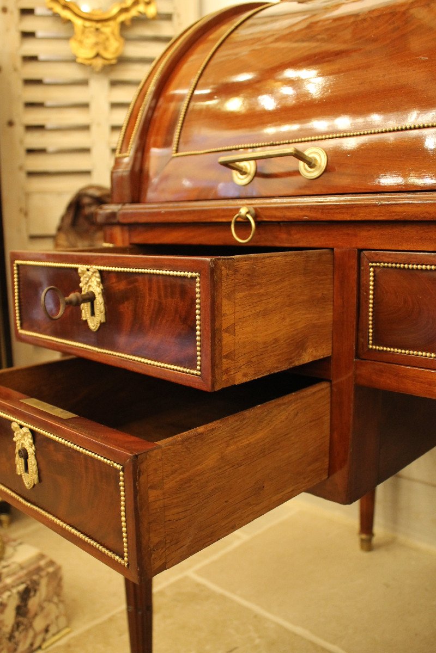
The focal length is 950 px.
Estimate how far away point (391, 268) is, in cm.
98.7
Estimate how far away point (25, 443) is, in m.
0.997
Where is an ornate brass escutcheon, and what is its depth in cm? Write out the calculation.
Location: (25, 455)
Opposite edges: (16, 422), (30, 488)
Size in pixels = √((30 − 16)² + (488 − 422)²) = 67 px
Real size ≈ 7.2 cm
Depth = focal length × real size / size in pixels = 950 × 7.2 / 67 = 102.1 cm
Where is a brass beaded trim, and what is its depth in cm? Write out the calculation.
Location: (111, 351)
Opposite edges: (15, 291), (200, 333)
Size in pixels = √((200 − 15)² + (333 − 291)²) = 190 px
Real size ≈ 19.4 cm
Depth = focal length × real size / size in pixels = 950 × 19.4 / 190 = 97.0 cm
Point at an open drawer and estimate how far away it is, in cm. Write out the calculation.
Location: (180, 310)
Opposite edges: (15, 302), (328, 318)
Size in pixels = √((328 − 15)² + (318 − 302)²) = 313 px
Real size ≈ 32.0 cm
Depth = focal length × real size / size in pixels = 950 × 32.0 / 313 = 97.1 cm
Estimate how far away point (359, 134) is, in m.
1.018
